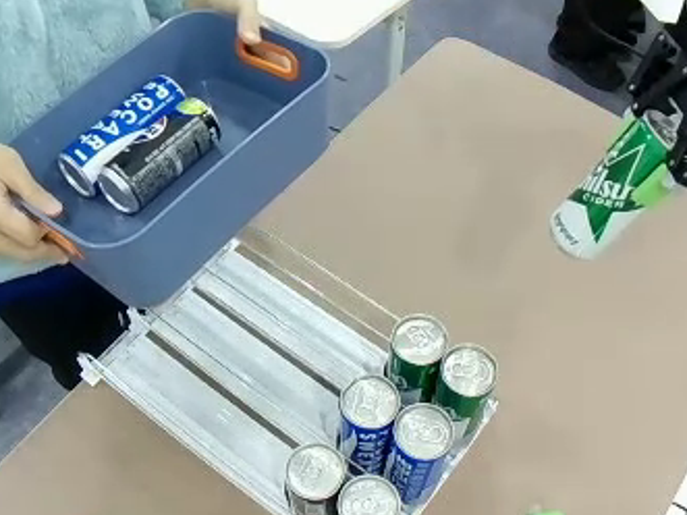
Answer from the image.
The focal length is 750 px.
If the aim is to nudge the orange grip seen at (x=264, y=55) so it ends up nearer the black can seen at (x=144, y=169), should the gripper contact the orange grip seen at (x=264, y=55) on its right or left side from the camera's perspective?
right
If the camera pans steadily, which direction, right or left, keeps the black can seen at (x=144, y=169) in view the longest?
left
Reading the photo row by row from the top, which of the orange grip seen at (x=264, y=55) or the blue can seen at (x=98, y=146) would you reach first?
the orange grip
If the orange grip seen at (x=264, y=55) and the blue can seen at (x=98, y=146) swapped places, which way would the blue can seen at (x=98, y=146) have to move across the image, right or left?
right
